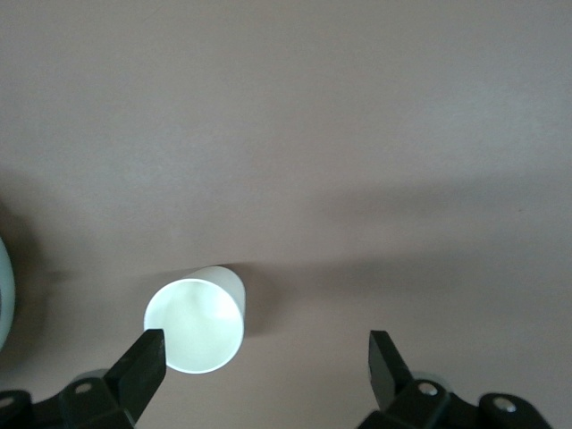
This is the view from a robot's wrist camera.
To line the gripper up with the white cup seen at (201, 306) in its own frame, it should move 8 cm left and 4 cm down.
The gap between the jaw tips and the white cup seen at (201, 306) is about 20 cm.
